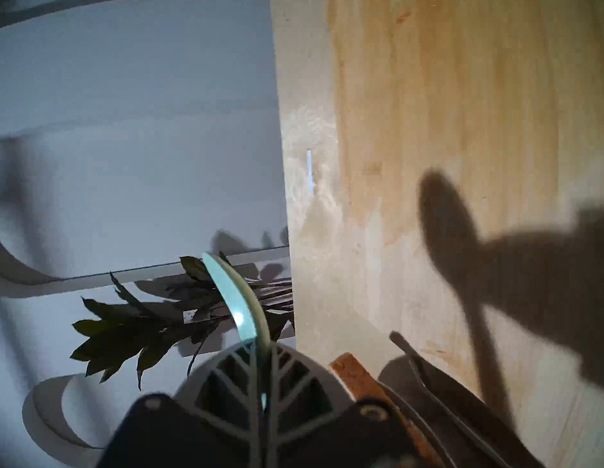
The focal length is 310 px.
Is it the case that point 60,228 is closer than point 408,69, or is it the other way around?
point 408,69

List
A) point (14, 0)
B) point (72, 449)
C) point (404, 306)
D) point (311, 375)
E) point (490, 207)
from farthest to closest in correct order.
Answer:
point (72, 449) → point (14, 0) → point (404, 306) → point (490, 207) → point (311, 375)

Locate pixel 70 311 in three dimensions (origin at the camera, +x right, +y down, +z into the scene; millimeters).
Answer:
(-1158, 382, 1366)

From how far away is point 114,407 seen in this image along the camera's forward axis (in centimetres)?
173.6

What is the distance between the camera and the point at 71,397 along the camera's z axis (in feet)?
5.340

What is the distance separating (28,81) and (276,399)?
5.641 ft

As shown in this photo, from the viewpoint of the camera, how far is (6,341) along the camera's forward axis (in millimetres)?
1277

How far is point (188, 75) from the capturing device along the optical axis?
4.361 ft

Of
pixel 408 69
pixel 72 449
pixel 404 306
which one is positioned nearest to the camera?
pixel 408 69

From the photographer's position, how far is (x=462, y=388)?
155mm

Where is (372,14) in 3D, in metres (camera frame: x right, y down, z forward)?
(0.040, -0.120, 0.166)

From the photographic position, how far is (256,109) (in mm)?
1619

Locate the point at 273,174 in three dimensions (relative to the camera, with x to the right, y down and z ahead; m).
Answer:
(-0.150, -0.332, 1.730)

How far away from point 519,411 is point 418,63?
0.153 metres

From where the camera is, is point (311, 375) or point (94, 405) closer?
point (311, 375)

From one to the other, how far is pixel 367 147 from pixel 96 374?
2.148 meters

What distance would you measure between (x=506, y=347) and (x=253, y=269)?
5.235 ft

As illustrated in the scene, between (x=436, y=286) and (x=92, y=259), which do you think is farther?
(x=92, y=259)

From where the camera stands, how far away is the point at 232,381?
3.66 inches

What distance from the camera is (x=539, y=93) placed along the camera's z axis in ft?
0.301

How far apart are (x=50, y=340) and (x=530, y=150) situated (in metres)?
1.953

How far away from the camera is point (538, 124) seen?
3.71 inches

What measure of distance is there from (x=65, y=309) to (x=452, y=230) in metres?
1.781
